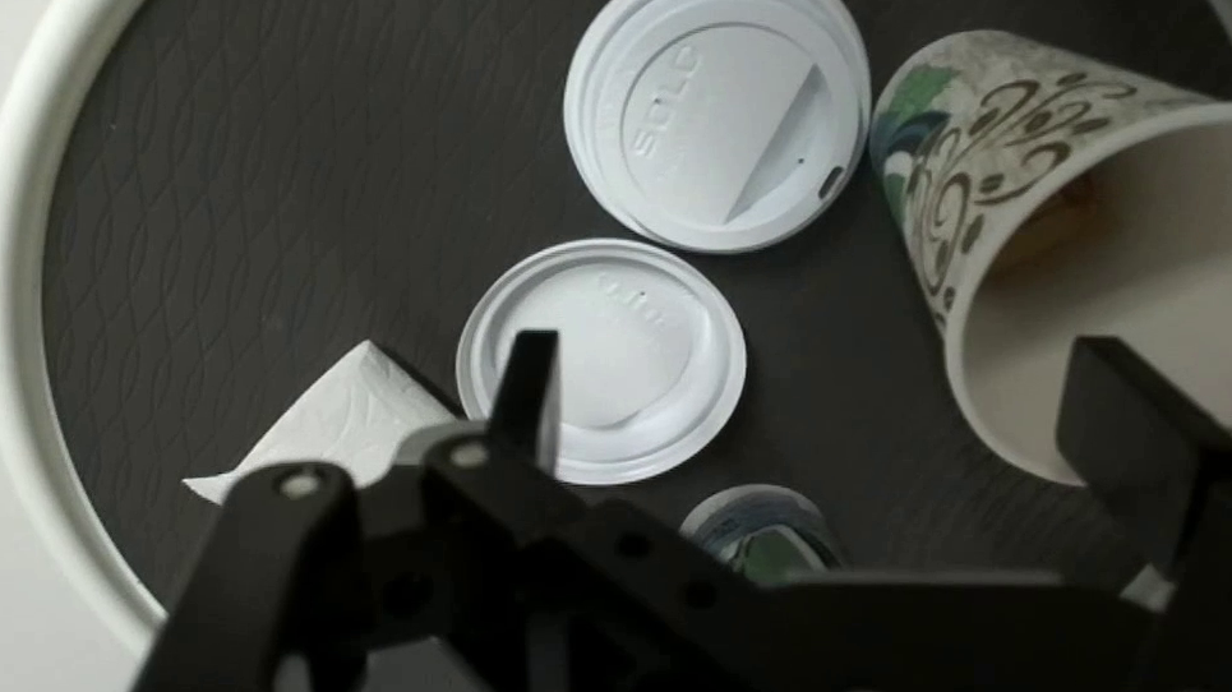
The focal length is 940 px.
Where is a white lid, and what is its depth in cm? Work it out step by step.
Position in the image: (653, 346)
Opposite edges: (496, 282), (714, 435)
Apparent span = sqrt((714 - 496)^2 + (435 - 282)^2) = 266 px
Actual span ≈ 9.3 cm
Depth = focal length * actual span / apparent span = 940 * 9.3 / 266 = 32.9 cm
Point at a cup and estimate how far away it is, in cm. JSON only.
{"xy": [1224, 267], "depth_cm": 20.8}
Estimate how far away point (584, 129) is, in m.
0.273
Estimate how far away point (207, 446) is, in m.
0.326
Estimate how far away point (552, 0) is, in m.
0.265
